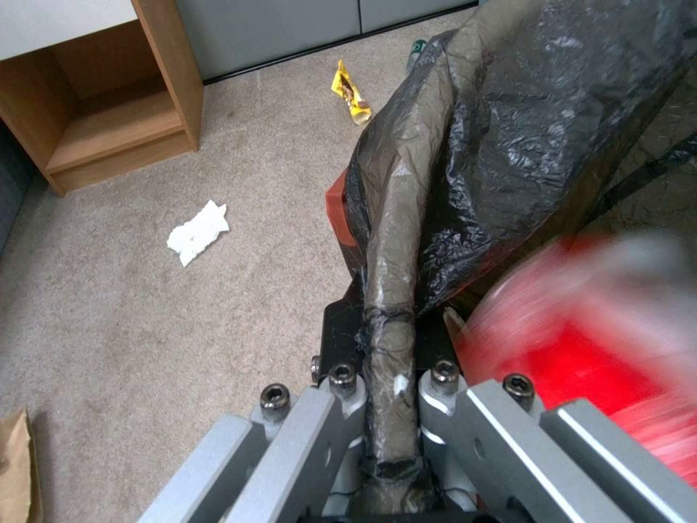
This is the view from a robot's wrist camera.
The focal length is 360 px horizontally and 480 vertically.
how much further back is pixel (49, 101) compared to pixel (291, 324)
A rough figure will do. Just about 331 mm.
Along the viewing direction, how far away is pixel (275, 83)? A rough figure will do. Close to 1141 mm.
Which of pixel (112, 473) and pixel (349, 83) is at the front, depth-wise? Pixel (112, 473) is in front.
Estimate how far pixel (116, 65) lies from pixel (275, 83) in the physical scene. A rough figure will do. Around 501 mm.
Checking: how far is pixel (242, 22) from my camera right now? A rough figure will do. That's 1143 mm.
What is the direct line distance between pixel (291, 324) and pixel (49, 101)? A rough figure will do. ~919 mm
